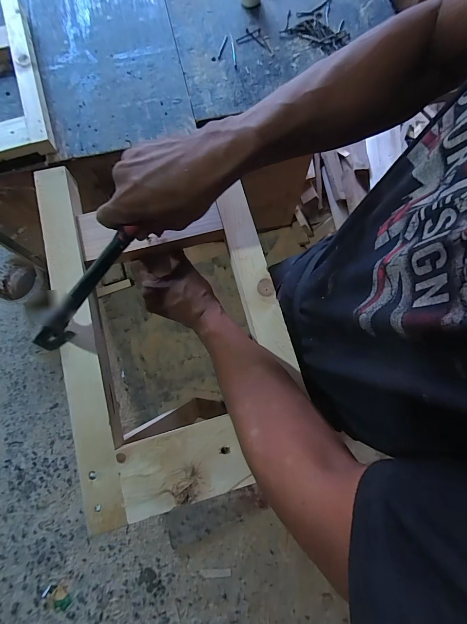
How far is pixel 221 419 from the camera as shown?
333 mm

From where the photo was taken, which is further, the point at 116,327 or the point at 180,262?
the point at 116,327

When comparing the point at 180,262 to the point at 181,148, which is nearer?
the point at 181,148

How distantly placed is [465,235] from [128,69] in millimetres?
884

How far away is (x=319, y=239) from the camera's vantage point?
138.8 cm

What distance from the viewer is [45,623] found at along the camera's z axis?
103.3 centimetres

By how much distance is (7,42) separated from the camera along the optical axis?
68.6cm

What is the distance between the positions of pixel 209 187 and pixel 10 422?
1.41 m

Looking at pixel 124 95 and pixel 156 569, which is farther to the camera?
pixel 156 569

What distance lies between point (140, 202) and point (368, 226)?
20.9 centimetres

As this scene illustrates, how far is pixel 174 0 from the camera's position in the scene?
0.77 meters

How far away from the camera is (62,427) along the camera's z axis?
122.4 centimetres

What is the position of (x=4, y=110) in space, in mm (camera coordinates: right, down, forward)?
(-528, -464, 687)

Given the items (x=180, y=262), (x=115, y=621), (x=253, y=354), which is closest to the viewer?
(x=253, y=354)

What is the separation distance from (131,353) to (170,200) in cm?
113.9

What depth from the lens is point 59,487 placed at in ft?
3.80

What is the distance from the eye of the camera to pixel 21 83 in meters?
0.65

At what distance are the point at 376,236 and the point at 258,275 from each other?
0.520 feet

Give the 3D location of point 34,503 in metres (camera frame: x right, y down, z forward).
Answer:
(-0.760, 0.730, 1.137)

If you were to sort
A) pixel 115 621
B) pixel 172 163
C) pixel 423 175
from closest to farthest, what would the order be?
1. pixel 423 175
2. pixel 172 163
3. pixel 115 621

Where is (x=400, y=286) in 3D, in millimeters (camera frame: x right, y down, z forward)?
(105, -16, 186)

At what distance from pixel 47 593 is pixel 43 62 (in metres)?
1.65

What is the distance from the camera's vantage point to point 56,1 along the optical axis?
2.491 feet
